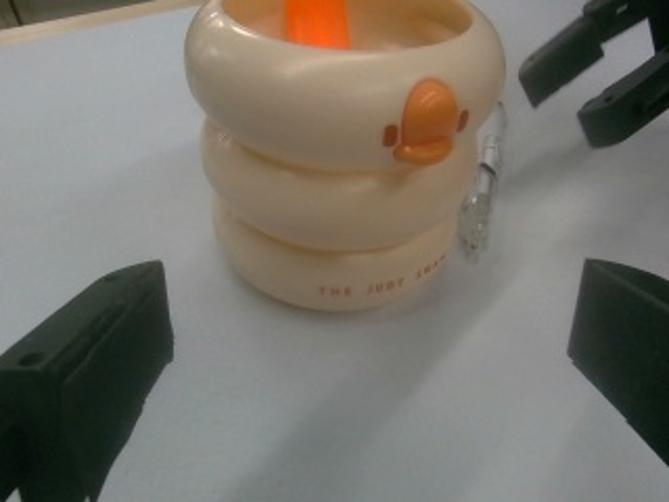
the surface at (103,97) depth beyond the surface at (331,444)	14.7 cm
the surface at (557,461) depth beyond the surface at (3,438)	9.2 cm
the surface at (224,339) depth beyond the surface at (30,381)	11.6 cm
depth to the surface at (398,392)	16.0 cm
